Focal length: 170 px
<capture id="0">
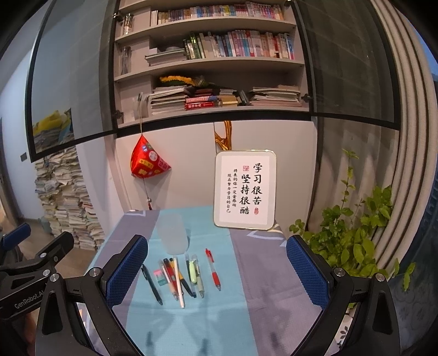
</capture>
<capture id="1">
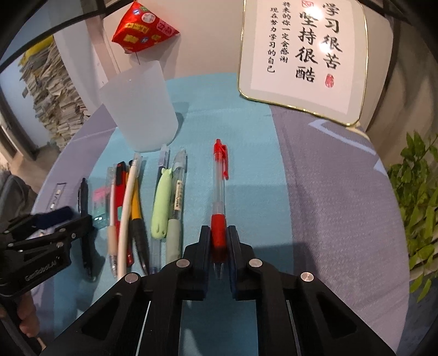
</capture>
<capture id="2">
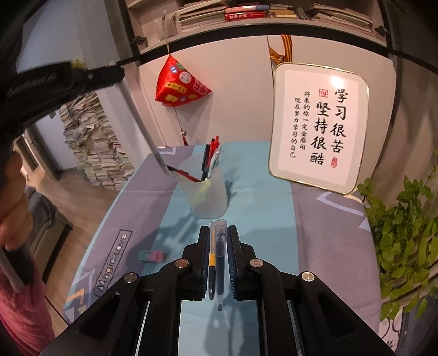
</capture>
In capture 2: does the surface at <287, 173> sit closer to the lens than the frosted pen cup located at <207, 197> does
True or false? False.
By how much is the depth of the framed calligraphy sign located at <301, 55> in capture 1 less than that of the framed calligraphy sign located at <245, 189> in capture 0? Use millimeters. 351 mm.
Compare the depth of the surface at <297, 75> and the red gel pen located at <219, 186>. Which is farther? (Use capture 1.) The surface at <297, 75>.
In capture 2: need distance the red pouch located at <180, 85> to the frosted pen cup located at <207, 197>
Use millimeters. Approx. 409 mm.
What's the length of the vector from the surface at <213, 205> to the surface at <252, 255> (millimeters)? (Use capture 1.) Approx. 63 mm.
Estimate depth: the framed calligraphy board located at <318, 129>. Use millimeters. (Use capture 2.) Approx. 261 mm.
